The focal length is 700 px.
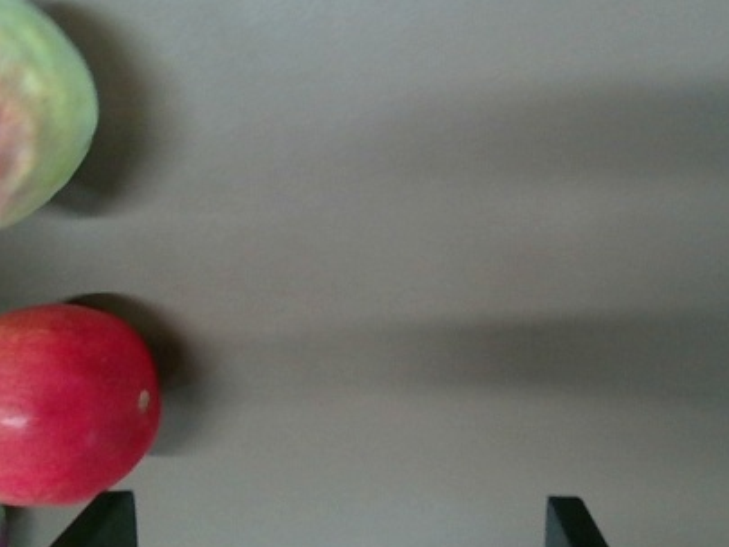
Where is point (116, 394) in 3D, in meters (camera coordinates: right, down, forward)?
(-0.091, 0.044, 0.259)

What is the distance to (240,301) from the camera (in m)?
0.29

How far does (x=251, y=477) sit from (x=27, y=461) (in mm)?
100

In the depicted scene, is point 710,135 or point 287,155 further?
point 287,155

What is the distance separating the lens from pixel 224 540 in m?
0.33

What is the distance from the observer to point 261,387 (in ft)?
0.98

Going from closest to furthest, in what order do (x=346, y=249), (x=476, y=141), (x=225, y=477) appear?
(x=476, y=141) < (x=346, y=249) < (x=225, y=477)

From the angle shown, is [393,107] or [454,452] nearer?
[393,107]

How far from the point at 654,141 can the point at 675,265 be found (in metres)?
0.05

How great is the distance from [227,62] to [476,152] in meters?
0.10

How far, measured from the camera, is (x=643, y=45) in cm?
22.4

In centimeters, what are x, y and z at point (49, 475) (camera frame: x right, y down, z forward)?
(-11.1, 7.1, 25.1)

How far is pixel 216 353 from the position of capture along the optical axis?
0.979 ft

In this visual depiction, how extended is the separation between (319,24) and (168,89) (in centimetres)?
6.3

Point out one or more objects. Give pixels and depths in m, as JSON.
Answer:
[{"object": "apple", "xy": [49, 403], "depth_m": 0.246}]

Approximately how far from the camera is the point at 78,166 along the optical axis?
0.831ft

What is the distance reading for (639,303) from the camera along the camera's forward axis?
0.833ft

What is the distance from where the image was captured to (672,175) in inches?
9.30
